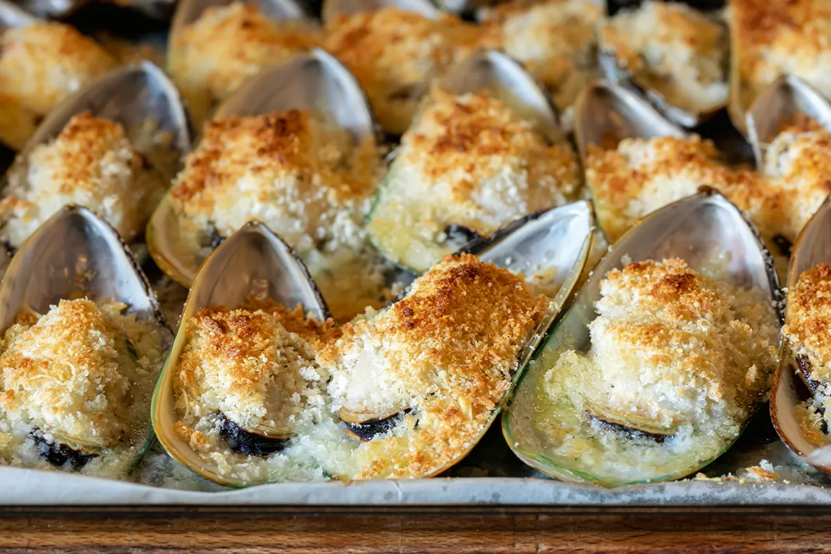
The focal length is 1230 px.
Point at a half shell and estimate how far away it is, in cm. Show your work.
Pixel: (654, 241)
Edges: (541, 470), (726, 201)
Span in the image = sqrt((726 - 541)^2 + (470 - 201)^2) = 326 px
Physical span: about 8.0 cm
Depth = focal length * physical span / span in the image = 1230 * 8.0 / 326 = 30.2 cm
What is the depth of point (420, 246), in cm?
32.2
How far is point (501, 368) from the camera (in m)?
0.282
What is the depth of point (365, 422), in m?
0.277
